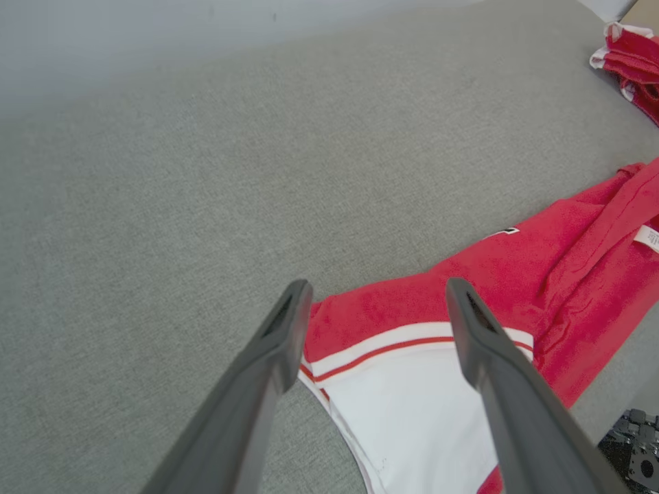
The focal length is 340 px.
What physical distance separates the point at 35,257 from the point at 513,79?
472mm

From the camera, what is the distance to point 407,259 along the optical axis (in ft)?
0.842

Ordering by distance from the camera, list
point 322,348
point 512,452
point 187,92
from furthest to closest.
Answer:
point 187,92 > point 322,348 > point 512,452

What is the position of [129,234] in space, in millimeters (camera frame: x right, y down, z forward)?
(-137, -9, 248)

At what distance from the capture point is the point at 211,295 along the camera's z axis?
0.235 metres

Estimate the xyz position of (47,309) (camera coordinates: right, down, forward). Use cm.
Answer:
(-17.4, 3.8, 22.6)

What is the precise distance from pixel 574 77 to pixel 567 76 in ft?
0.046

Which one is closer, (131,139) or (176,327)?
(176,327)

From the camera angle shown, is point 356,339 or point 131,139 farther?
point 131,139

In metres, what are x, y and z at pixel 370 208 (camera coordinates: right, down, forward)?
(0.033, -0.031, 0.270)

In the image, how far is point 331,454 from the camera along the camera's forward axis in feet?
0.695

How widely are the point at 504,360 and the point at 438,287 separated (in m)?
0.163

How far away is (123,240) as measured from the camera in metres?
0.245

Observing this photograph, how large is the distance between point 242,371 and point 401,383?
0.541 ft

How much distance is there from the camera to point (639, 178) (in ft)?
0.955

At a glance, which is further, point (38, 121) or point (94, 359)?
point (38, 121)

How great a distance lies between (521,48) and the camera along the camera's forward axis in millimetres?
397

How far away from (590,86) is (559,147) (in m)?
0.147

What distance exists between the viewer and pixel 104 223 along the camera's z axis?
0.250 m

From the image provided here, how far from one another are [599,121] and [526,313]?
0.952ft

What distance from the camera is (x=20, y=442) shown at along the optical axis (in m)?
0.199

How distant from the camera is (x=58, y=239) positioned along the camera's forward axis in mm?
244

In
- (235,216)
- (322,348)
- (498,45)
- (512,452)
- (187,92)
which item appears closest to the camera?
(512,452)
